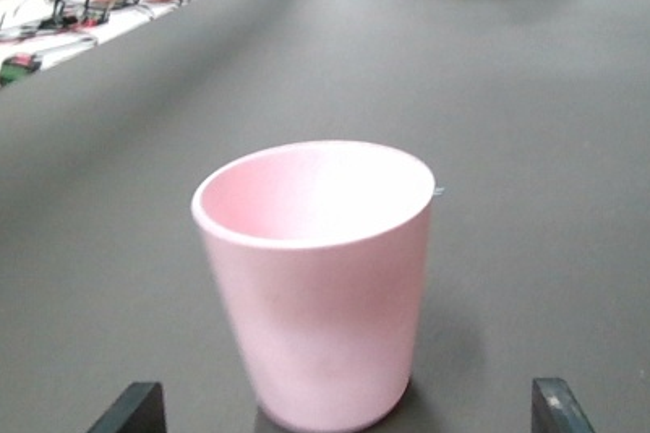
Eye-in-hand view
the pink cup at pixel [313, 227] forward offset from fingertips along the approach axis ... 7.5 centimetres.
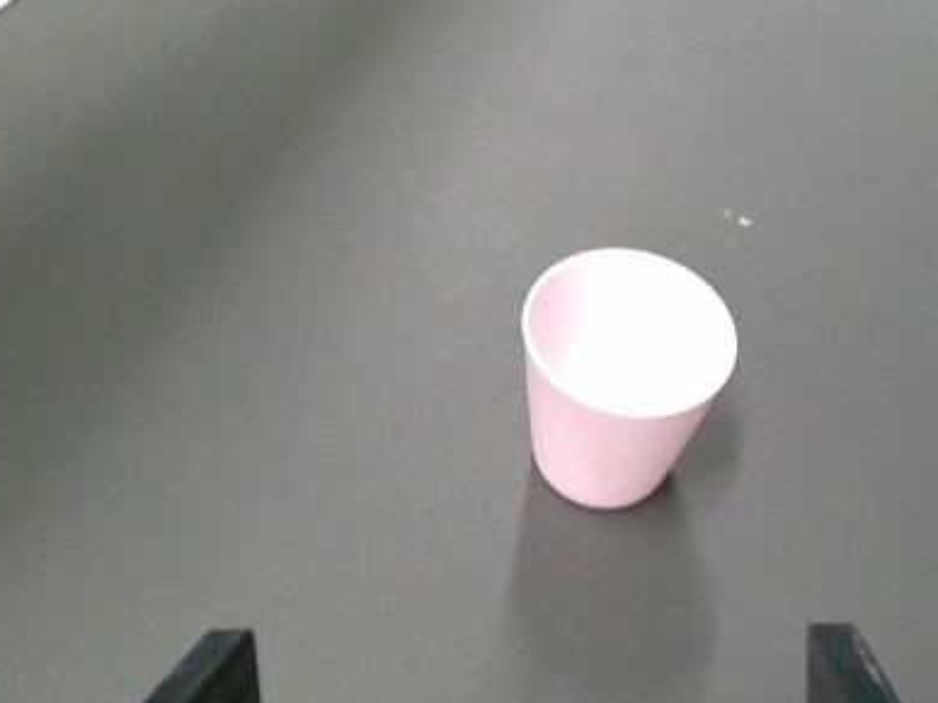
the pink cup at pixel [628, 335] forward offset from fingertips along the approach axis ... 21.0 centimetres.
